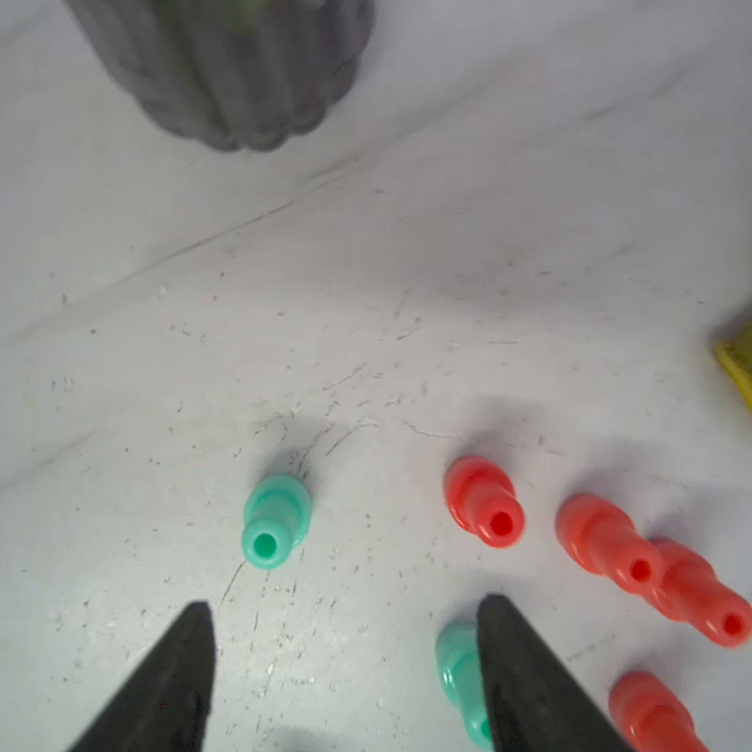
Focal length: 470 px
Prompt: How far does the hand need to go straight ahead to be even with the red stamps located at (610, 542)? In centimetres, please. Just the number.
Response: 6.0

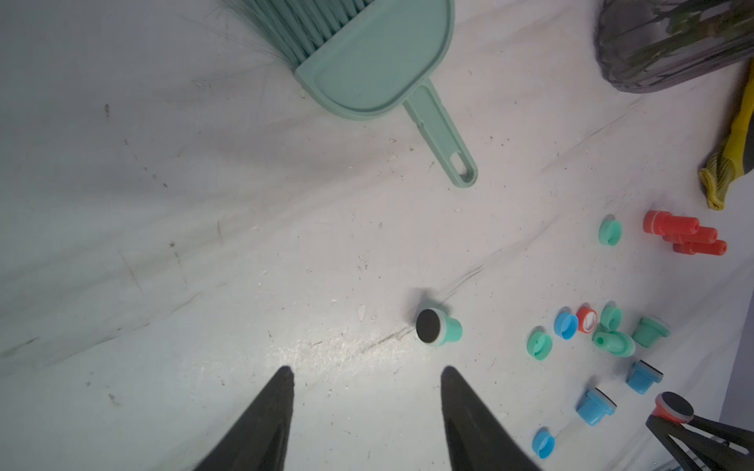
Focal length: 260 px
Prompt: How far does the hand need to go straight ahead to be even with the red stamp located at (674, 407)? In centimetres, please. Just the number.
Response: 10.7

